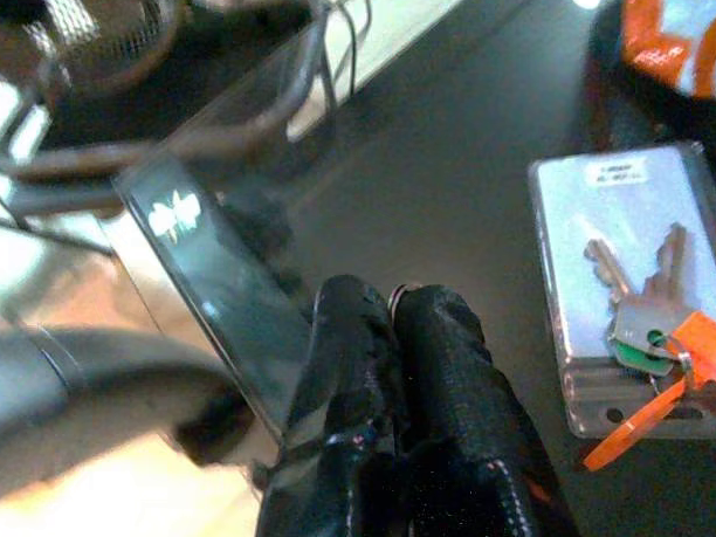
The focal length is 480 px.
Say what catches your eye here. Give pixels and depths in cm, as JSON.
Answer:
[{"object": "orange tag", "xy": [707, 345], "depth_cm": 14.5}, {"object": "keys", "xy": [648, 305], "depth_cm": 15.6}, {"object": "flat silver card-like plate", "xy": [625, 225], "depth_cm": 17.0}]

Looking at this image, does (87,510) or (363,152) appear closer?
(363,152)

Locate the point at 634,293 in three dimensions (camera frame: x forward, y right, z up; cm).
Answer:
(15.9, 9.3, -0.8)

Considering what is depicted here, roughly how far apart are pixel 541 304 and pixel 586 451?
4.9 centimetres

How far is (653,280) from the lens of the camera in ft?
0.52

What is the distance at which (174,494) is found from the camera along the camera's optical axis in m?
0.84

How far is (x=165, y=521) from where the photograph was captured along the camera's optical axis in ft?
2.71

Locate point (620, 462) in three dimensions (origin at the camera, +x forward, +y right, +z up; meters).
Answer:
(0.145, 0.079, -0.059)

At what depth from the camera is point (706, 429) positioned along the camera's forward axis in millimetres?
140

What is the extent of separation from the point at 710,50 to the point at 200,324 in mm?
228

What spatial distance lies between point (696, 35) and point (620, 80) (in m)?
0.03

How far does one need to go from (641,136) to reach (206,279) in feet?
0.64

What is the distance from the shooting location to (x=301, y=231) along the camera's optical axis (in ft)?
0.71

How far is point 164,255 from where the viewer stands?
236 mm

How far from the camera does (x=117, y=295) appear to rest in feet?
3.69

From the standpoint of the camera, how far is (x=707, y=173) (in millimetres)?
170

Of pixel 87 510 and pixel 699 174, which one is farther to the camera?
pixel 87 510

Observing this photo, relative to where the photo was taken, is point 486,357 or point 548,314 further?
point 548,314
